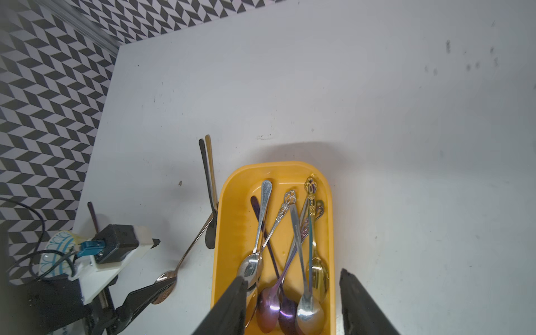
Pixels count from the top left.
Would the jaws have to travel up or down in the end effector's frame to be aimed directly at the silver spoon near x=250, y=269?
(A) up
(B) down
(B) down
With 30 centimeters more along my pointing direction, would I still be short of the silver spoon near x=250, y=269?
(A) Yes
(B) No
(B) No
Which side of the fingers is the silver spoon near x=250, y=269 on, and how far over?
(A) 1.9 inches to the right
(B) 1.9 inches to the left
(B) 1.9 inches to the left
